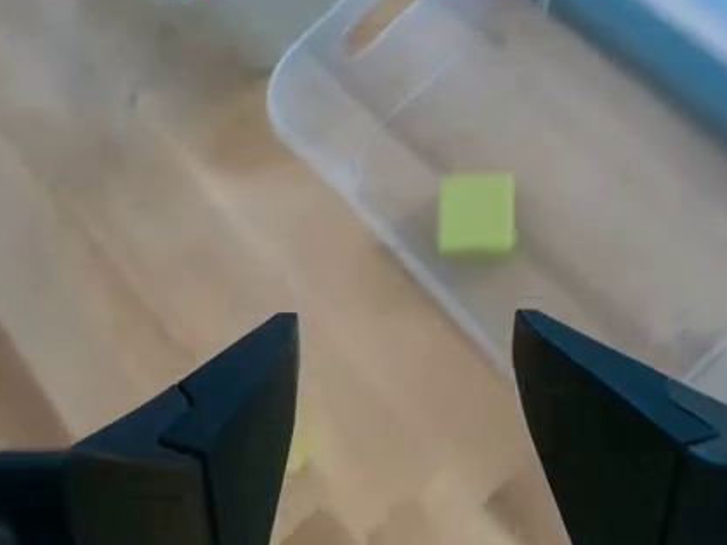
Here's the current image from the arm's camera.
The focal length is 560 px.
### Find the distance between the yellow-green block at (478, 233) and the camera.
About 230 mm

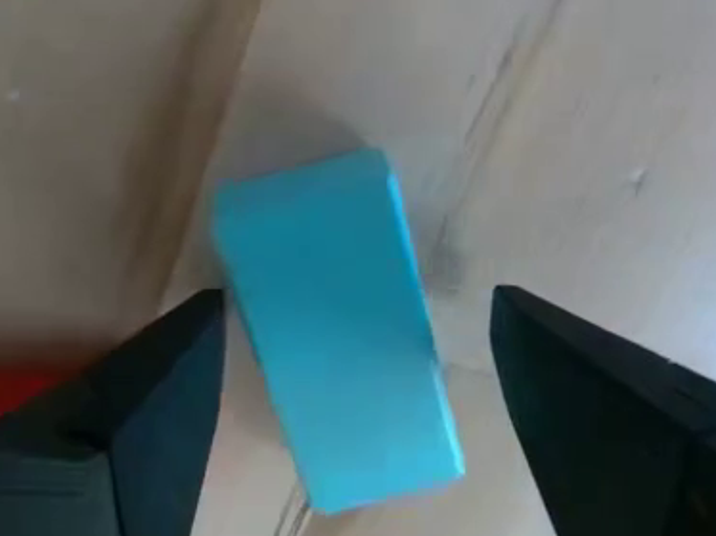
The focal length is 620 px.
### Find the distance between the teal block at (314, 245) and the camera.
About 94 mm

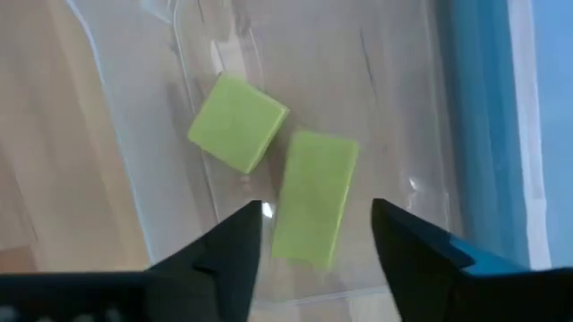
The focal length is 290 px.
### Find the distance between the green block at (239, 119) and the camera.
About 117 mm

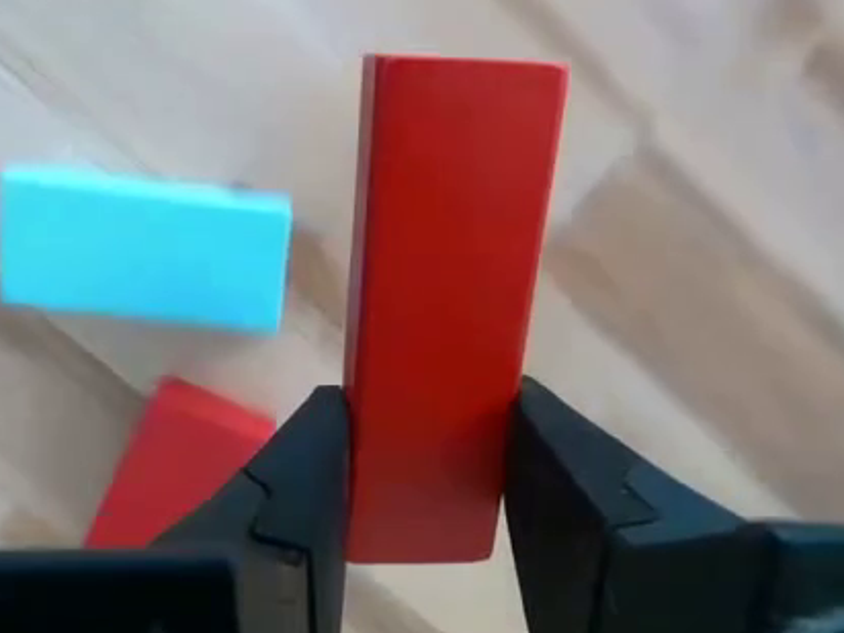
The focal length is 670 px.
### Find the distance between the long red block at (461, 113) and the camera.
About 80 mm

